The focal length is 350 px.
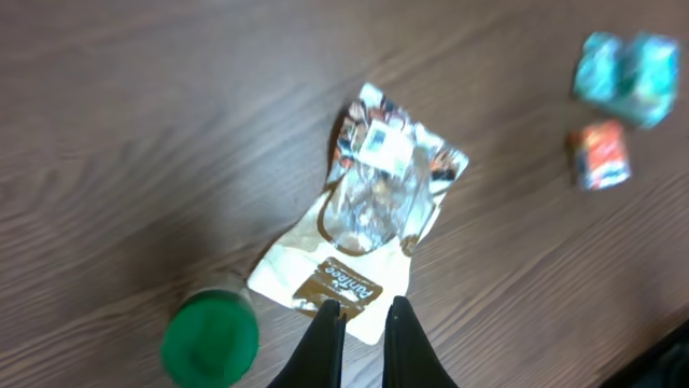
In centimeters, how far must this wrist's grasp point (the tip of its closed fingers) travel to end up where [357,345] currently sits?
29.4

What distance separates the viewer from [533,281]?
0.423m

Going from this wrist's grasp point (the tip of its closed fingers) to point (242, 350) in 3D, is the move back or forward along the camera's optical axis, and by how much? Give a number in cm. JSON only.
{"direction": "forward", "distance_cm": 15.2}

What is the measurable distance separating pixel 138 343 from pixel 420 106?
1.164 feet

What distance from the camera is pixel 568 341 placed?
0.440 m

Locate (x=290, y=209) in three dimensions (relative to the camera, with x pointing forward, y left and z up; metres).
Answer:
(0.341, 0.054, -0.014)

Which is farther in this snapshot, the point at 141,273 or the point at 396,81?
the point at 396,81

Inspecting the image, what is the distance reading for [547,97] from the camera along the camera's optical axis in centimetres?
42.4

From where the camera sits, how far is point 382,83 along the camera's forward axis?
36.5 centimetres

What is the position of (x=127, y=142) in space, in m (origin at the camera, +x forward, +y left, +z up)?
(0.301, 0.189, 0.045)

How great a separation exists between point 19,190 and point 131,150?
0.289ft

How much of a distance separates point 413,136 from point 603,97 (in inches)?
10.37

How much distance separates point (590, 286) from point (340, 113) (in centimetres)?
39.0

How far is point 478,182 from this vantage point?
15.71 inches

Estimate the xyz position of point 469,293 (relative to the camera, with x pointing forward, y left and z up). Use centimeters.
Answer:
(39.8, -14.2, -11.3)

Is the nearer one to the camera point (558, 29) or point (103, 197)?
point (103, 197)

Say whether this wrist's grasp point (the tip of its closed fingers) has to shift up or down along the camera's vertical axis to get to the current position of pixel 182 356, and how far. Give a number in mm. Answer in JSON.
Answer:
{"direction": "down", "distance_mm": 76}

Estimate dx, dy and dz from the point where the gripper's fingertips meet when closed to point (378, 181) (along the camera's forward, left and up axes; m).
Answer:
(0.241, -0.032, 0.046)

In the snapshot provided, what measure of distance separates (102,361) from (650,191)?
2.194 feet

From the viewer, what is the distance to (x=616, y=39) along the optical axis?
453 millimetres

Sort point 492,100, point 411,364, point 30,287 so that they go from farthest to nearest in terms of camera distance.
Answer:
point 492,100 > point 30,287 > point 411,364

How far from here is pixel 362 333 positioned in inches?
14.18

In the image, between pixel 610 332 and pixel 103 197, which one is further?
pixel 610 332

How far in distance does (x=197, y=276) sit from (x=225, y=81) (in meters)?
0.181

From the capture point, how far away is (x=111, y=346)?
0.300m

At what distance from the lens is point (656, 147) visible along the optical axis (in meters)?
0.475

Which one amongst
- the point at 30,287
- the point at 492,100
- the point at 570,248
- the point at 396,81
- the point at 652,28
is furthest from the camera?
the point at 652,28
